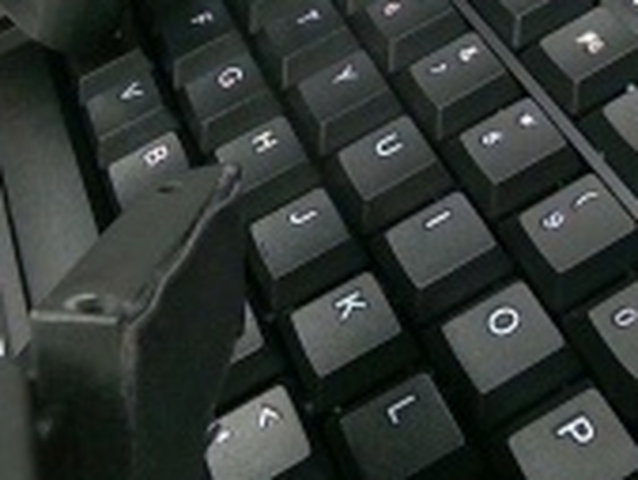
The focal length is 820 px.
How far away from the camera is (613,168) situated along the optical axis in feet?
0.43

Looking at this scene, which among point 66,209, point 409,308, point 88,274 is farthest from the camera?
point 66,209

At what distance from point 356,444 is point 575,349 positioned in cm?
3.4

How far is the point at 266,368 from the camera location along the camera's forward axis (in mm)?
129

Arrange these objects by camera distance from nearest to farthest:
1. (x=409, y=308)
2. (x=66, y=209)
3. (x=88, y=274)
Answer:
(x=88, y=274) → (x=409, y=308) → (x=66, y=209)

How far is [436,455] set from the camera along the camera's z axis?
0.370 feet

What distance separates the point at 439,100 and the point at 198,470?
0.08 meters

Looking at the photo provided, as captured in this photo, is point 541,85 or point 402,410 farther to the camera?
point 541,85

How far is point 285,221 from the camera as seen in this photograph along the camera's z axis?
0.14 metres

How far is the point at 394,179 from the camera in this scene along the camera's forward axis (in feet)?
0.45

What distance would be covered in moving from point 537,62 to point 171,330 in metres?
0.10

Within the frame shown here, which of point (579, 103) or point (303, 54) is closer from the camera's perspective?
point (579, 103)

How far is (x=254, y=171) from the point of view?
0.15m

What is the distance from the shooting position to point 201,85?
162 millimetres

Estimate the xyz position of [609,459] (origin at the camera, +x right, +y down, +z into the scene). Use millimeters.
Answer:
(38, 28, 106)

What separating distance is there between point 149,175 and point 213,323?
78 millimetres

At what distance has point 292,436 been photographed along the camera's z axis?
4.78 inches

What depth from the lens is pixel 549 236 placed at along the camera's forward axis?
123mm

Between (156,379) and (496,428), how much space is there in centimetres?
6.1

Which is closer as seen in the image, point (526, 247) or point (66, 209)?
point (526, 247)

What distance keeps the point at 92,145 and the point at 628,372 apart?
0.367 feet

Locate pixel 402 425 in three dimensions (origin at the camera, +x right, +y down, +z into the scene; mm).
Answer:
(12, 26, 117)

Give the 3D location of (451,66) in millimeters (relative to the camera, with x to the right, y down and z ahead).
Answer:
(24, -31, 145)
